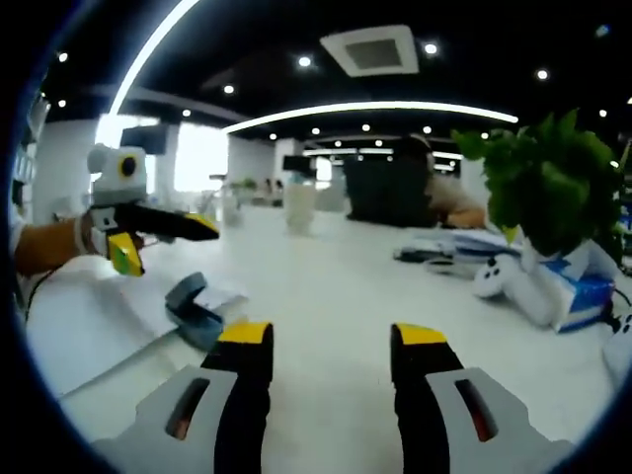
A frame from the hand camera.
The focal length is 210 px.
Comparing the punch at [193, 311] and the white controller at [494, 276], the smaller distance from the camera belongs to the punch.
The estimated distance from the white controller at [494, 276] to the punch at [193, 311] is 0.32 m.
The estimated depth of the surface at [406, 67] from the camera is 2.07 m.
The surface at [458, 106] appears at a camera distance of 3.13 m.
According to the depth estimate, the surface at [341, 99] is 3.89 m from the camera.
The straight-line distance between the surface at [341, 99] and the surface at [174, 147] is 3.98 m.
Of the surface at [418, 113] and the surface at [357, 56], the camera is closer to the surface at [357, 56].
